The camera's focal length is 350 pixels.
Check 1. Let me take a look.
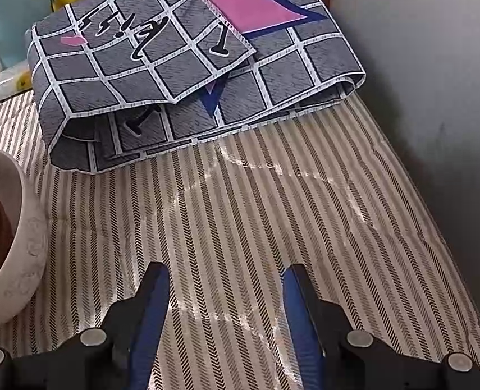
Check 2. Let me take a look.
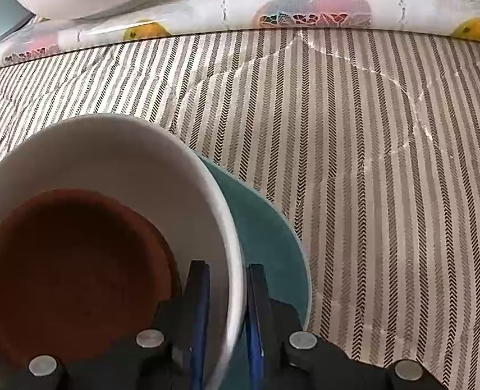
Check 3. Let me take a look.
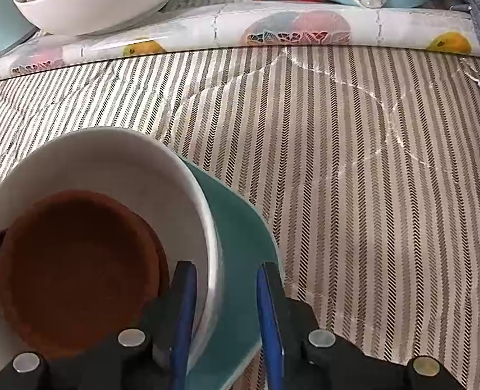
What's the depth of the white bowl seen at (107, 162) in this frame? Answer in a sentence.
Looking through the camera, the white bowl seen at (107, 162) is about 6.0 inches away.
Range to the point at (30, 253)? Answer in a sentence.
The camera sees the point at (30, 253) at a depth of 5.0 inches.
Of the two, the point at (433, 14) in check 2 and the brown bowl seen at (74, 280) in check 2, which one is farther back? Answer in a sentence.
As for the point at (433, 14) in check 2 and the brown bowl seen at (74, 280) in check 2, the farther away is the point at (433, 14) in check 2.
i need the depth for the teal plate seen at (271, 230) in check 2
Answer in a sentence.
The camera's distance to the teal plate seen at (271, 230) in check 2 comes out to 5.2 inches.
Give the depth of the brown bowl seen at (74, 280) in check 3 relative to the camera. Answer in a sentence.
From the lens, the brown bowl seen at (74, 280) in check 3 is about 5.1 inches away.
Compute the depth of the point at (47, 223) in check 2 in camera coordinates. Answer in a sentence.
The depth at the point at (47, 223) in check 2 is 4.4 inches.
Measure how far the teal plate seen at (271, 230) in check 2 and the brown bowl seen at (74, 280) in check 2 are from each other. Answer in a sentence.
In the real scene, the teal plate seen at (271, 230) in check 2 and the brown bowl seen at (74, 280) in check 2 are separated by 3.1 inches, point to point.
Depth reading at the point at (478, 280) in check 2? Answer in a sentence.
The camera sees the point at (478, 280) in check 2 at a depth of 5.6 inches.
